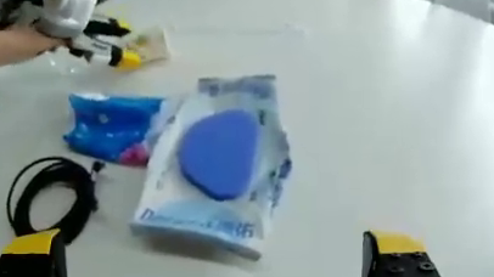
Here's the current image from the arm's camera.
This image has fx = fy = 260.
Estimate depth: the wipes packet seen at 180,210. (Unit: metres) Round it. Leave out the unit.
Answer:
0.20
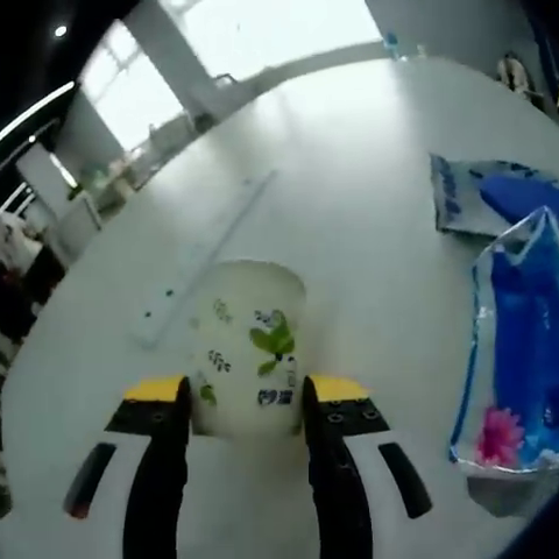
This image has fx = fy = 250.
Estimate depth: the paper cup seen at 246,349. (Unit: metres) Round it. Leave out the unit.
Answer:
0.10
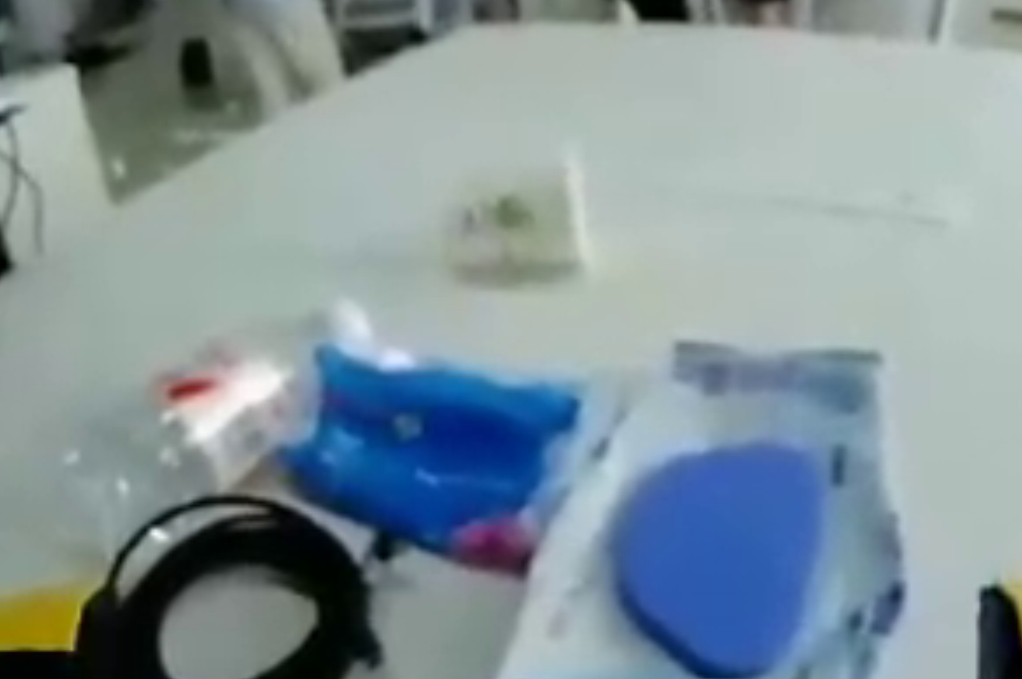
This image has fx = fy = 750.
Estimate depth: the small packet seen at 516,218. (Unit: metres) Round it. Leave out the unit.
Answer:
0.43
